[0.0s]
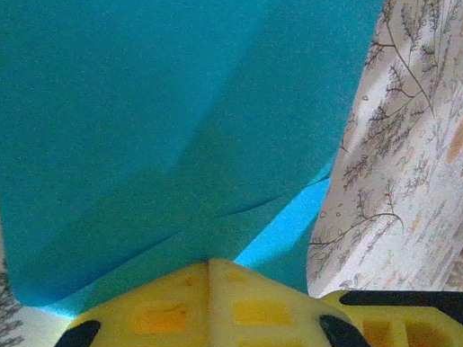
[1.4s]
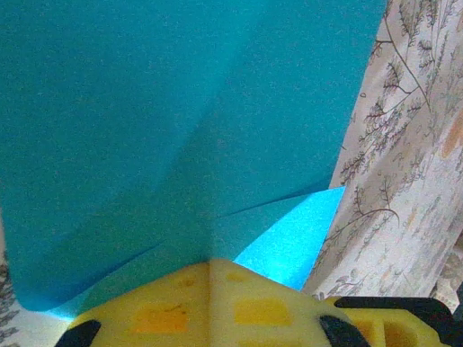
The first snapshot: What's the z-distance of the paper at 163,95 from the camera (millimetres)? ~65 millimetres
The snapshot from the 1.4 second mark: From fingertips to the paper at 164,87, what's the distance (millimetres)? ~55 millimetres
